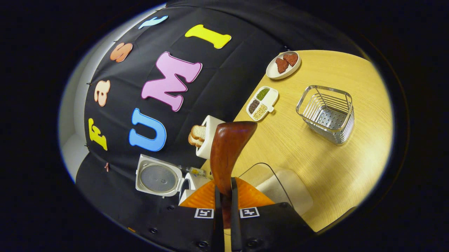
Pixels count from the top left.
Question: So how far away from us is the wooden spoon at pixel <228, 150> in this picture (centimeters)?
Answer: 8.4 centimeters

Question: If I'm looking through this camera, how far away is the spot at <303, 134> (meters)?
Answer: 0.239 meters

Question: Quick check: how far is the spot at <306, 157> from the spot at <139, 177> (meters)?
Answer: 0.674 meters

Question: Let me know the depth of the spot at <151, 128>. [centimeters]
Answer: 66.4 centimeters

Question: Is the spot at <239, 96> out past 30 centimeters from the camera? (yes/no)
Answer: Yes

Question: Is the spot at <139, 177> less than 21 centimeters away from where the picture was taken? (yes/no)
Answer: No

